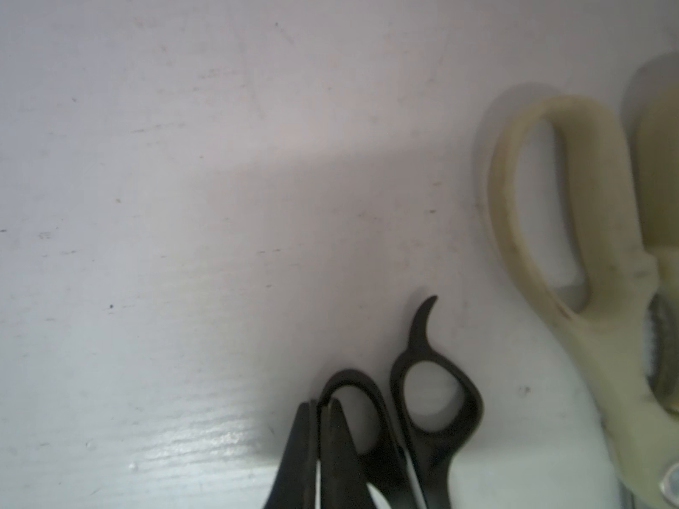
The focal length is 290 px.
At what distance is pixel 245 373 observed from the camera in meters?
0.09

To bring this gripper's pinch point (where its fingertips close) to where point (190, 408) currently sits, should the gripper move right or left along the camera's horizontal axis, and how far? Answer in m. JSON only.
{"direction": "left", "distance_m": 0.040}

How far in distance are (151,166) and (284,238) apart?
0.05 metres

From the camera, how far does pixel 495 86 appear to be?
8.9 centimetres

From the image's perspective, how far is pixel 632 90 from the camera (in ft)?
0.30

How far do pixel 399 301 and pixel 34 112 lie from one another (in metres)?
0.13

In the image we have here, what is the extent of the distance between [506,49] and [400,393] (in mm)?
99

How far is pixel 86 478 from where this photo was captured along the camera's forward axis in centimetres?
8.8

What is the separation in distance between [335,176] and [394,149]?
0.063ft

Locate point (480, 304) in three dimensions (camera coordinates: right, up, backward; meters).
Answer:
(0.043, -0.014, -0.093)

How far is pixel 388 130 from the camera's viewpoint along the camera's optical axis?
0.287 ft

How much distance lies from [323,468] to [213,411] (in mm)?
42

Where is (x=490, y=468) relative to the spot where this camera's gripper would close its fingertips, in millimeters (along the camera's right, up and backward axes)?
(56, -14, -2)

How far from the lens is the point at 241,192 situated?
0.281 ft

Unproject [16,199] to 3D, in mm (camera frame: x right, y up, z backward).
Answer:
(-102, 16, -81)

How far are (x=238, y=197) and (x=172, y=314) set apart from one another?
0.04 m

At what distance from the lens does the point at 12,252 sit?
0.267 ft

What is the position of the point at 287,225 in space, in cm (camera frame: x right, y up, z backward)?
(-1.6, 0.9, -8.7)

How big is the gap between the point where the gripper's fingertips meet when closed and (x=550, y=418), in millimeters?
74

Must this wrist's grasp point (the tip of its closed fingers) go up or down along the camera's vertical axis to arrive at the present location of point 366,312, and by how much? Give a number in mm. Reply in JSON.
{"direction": "up", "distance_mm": 33}

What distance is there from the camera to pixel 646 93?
0.09 m

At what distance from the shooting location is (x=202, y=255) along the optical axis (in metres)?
0.09
